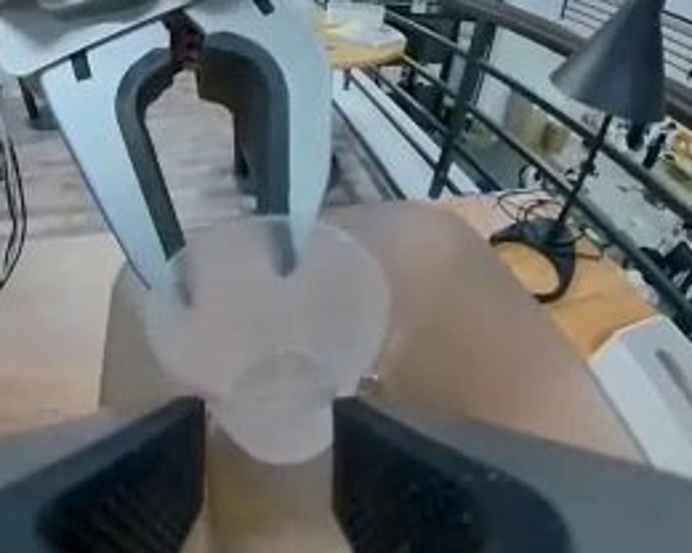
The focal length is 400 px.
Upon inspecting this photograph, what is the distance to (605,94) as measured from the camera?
0.384 meters

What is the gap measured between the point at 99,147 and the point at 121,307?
136 mm

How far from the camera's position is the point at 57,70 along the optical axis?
9.8cm

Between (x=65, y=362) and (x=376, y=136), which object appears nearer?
(x=65, y=362)

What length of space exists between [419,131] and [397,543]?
2255 mm

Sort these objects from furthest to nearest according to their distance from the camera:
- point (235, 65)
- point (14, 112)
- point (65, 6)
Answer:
point (14, 112)
point (235, 65)
point (65, 6)

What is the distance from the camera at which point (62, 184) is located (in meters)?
1.732

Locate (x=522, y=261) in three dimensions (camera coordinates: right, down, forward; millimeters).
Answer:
(284, -18, 638)

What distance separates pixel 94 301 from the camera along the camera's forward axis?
477 mm

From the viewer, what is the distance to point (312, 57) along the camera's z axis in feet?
0.430

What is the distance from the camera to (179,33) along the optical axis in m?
0.118

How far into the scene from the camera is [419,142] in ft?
6.847

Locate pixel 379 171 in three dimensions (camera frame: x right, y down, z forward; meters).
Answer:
(0.187, -0.554, 2.094)

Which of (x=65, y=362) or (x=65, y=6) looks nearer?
(x=65, y=6)

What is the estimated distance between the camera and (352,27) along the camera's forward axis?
1509 mm

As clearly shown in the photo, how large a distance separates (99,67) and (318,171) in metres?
0.086

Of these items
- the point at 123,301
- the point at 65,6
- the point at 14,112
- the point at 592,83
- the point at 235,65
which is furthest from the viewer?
the point at 14,112

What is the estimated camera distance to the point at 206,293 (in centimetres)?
13.4

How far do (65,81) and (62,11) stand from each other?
0.024 m

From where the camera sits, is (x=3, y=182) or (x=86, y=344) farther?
(x=3, y=182)

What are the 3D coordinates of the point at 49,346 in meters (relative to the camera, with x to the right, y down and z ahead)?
(-0.364, 0.104, 0.421)

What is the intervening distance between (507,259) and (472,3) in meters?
1.143
